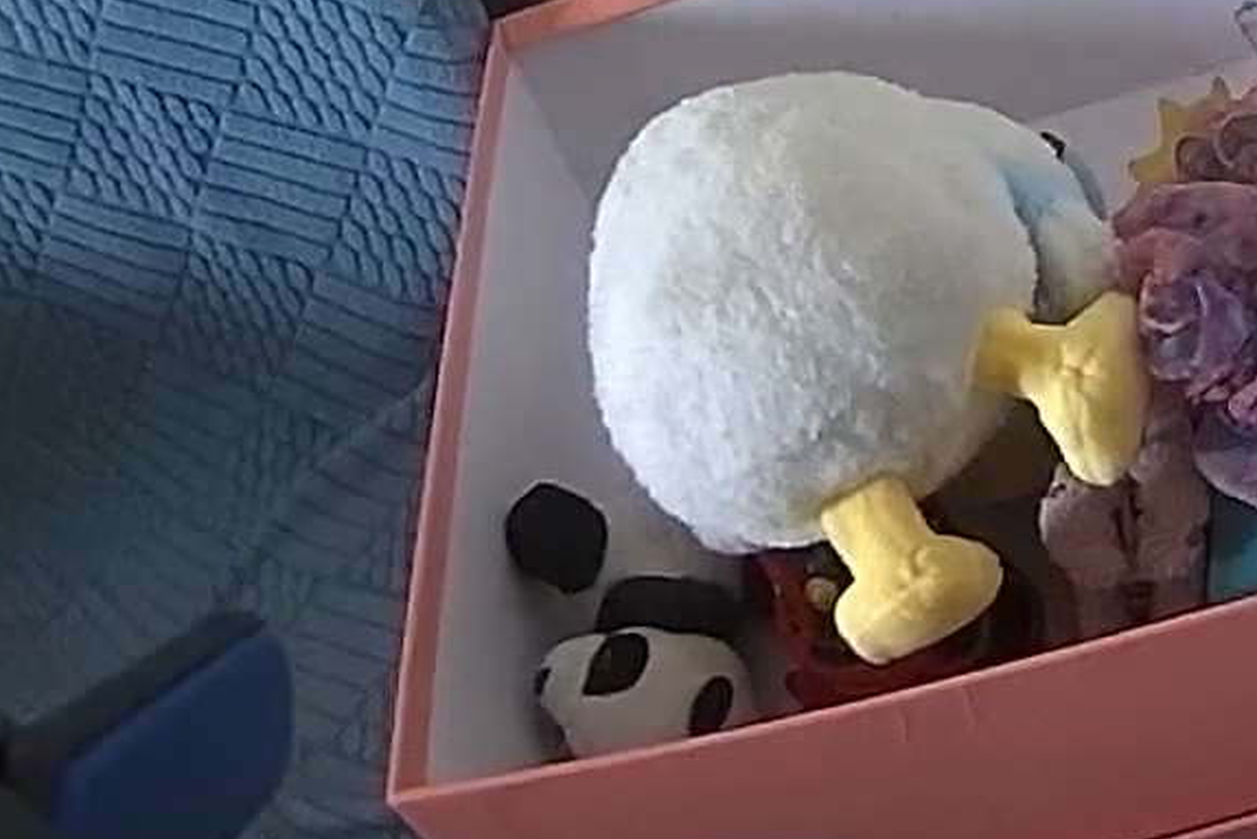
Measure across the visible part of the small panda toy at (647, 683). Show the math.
Physical span ≈ 5.5 cm
Edges: (542, 705), (742, 665)
Apparent span = √((742 - 542)² + (705 - 665)²) = 204 px
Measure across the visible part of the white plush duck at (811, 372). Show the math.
Physical span ≈ 12.3 cm
Edges: (671, 513), (1043, 141)
Apparent span = √((1043 - 671)² + (513 - 141)²) = 526 px
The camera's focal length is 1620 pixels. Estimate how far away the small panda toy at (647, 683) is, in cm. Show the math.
Depth = focal length · physical span / apparent span = 1620 · 5.5 / 204 = 43.7 cm
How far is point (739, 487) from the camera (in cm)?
34.6
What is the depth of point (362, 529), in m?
0.581
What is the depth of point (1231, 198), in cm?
37.9
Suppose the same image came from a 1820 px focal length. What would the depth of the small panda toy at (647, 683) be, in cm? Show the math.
Depth = focal length · physical span / apparent span = 1820 · 5.5 / 204 = 49.1 cm
